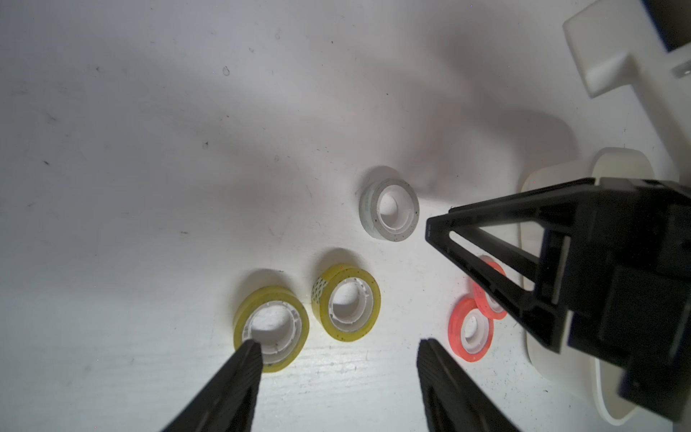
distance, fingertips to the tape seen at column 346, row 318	8.7 cm
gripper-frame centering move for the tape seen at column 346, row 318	right by 0.3 cm and down by 5.9 cm
